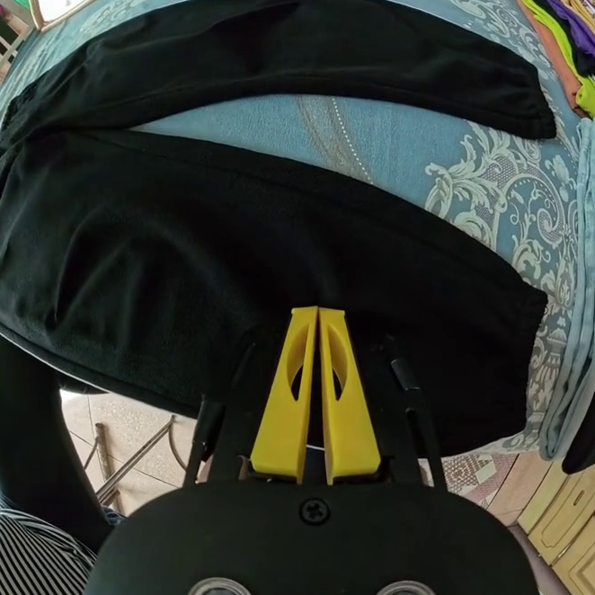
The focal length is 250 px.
Find the depth of the spot at 447,229.
A. 6.4 inches
B. 1.6 inches
C. 12.7 inches
D. 3.2 inches
A
Estimate the camera's range to the spot at 154,422.
A. 29.0 inches
B. 13.7 inches
C. 19.9 inches
A
What distance is there between the spot at 395,157 and the spot at 256,266?
A. 24.4 inches
B. 5.3 inches
C. 11.4 inches
B
